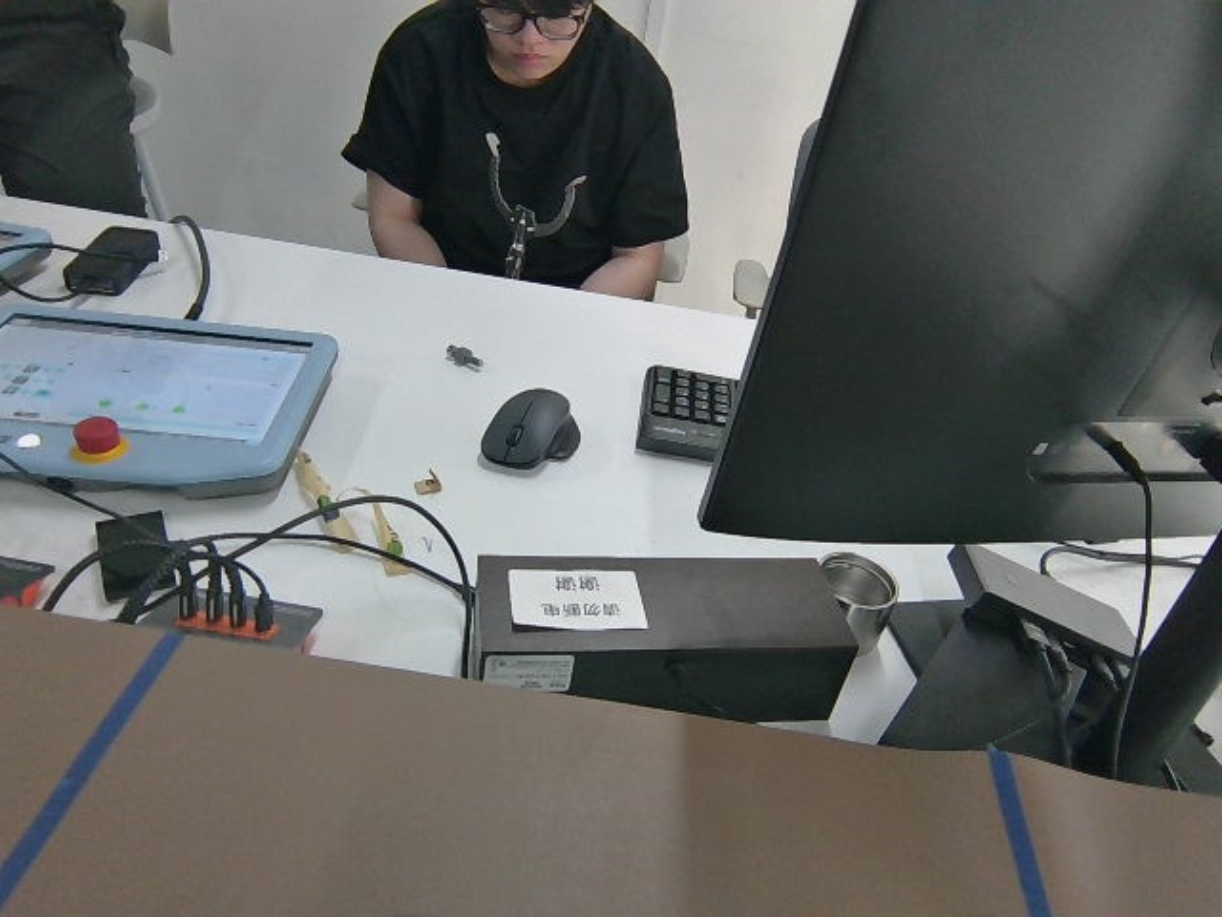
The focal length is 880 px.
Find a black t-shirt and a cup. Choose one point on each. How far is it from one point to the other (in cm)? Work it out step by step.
Black t-shirt: pixel (596, 123), depth: about 131.9 cm
Cup: pixel (863, 587), depth: about 62.3 cm
Difference in the image plane: about 62.3 cm
Depth difference = 131.9 - 62.3 = 69.6 cm
Distance = sqrt(difference in the image plane^2 + depth difference^2) = sqrt(62.3^2 + 69.6^2) = 93.4 cm
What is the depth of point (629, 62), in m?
1.31
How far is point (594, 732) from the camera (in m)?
0.41
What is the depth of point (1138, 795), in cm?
42.1
